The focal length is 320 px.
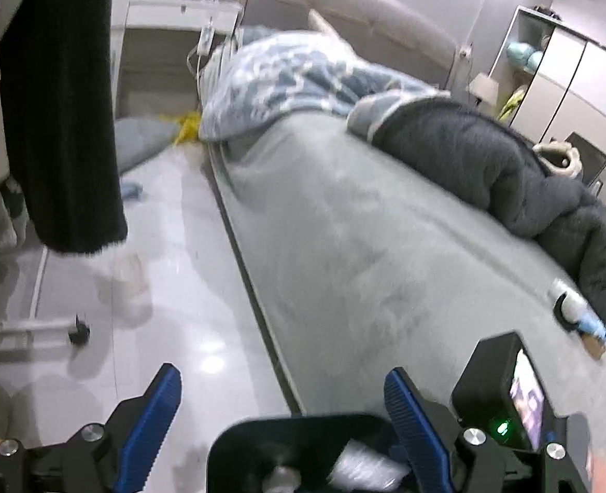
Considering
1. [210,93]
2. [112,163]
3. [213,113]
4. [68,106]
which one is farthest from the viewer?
[210,93]

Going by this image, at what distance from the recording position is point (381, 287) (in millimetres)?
356

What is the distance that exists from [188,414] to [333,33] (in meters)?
1.449

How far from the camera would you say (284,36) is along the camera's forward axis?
3.069 feet

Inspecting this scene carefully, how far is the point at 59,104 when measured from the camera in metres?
0.232

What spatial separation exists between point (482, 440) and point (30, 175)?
17.40 inches

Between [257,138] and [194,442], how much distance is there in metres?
0.660

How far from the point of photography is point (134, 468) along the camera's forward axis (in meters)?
0.057

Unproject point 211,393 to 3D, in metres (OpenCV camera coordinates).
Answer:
(-0.176, 0.281, 0.548)

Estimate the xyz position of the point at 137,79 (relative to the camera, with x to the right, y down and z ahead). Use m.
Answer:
(-0.821, -0.893, 1.316)

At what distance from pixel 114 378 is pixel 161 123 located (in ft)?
3.660

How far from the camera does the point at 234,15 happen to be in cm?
111.6

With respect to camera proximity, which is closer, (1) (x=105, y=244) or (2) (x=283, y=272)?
(1) (x=105, y=244)

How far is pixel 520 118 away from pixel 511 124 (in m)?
0.106

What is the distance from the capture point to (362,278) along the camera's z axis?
0.382 m

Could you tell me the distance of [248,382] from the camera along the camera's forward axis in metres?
0.593

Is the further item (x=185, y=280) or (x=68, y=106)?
(x=185, y=280)

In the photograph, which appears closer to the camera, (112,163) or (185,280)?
(112,163)

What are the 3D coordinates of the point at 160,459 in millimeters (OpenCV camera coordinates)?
(-242, 361, 417)

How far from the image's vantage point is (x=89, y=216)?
0.330 metres

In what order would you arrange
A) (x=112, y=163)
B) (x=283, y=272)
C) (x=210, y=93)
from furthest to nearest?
(x=210, y=93) → (x=283, y=272) → (x=112, y=163)

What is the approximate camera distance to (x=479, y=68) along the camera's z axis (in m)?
2.010

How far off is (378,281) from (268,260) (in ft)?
0.976
